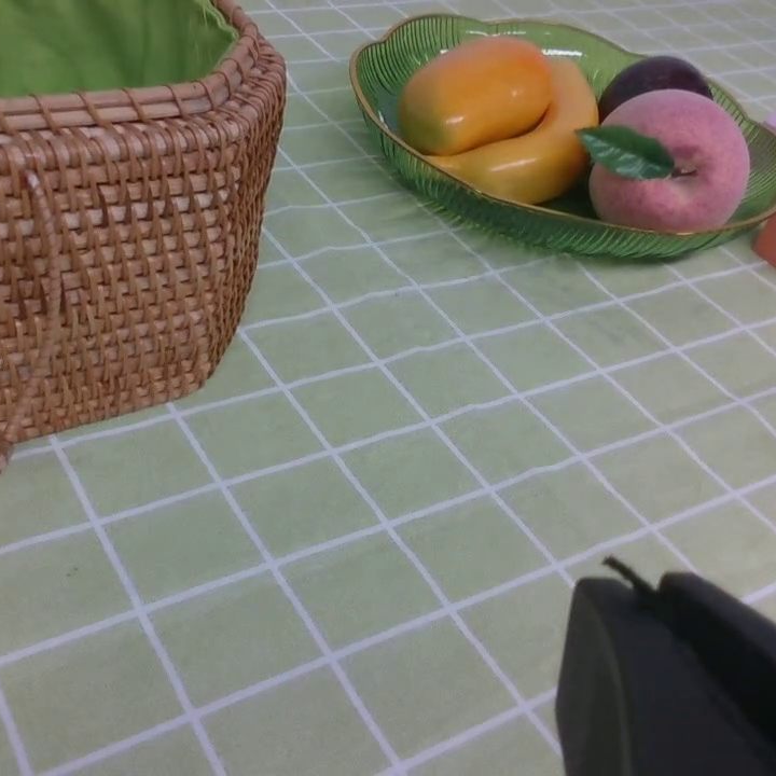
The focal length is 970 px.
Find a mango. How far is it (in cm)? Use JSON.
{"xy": [476, 95], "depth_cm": 51.8}
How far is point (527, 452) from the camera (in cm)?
40.1
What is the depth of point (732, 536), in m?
0.383
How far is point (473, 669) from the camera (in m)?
0.312
